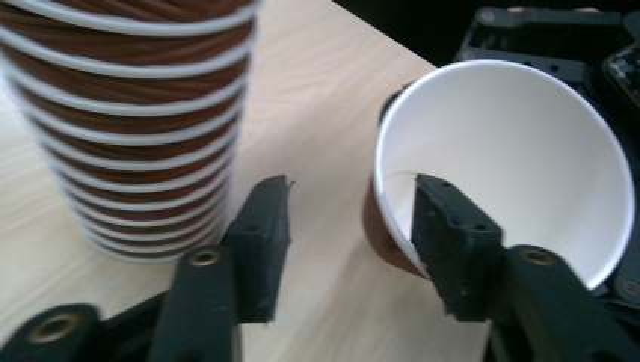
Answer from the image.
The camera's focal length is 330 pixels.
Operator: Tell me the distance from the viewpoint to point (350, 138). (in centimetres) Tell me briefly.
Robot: The distance from the camera to point (350, 138) is 31.4 centimetres.
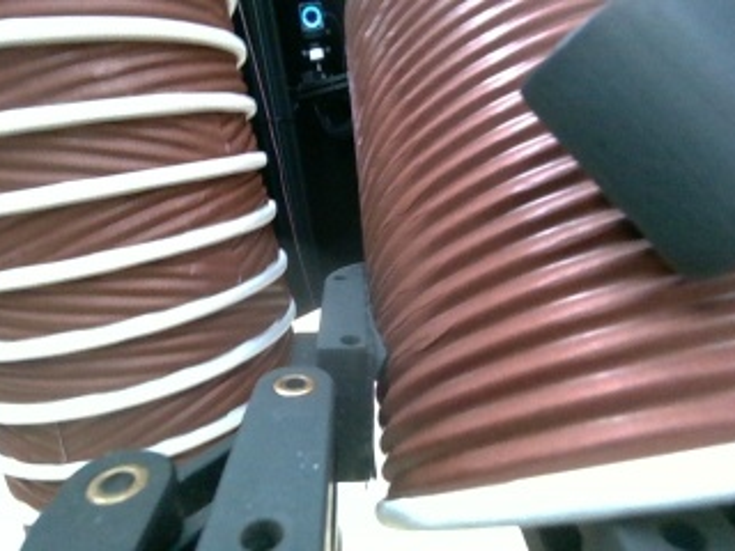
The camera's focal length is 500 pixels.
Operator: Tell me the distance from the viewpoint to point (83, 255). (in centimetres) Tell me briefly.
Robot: The distance from the camera to point (83, 255) is 10.5 centimetres.
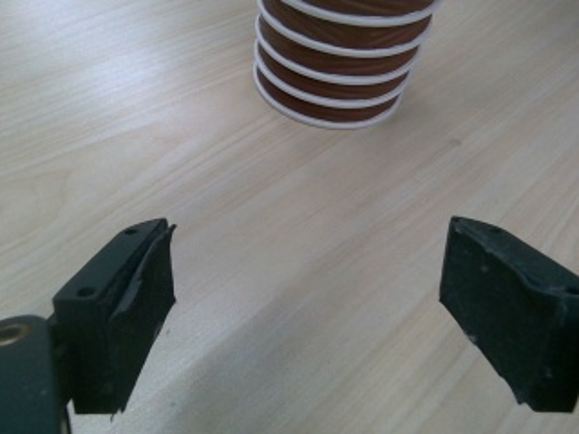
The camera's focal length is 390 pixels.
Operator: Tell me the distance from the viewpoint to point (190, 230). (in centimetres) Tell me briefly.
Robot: The distance from the camera to point (190, 230) is 16.6 centimetres.
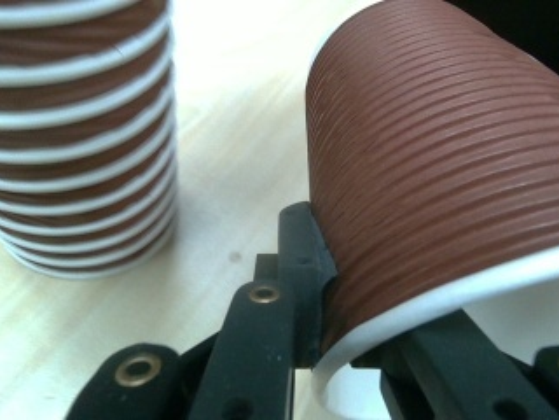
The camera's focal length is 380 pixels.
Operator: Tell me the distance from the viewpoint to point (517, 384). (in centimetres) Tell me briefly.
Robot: The distance from the camera to point (517, 384) is 5.1 centimetres.
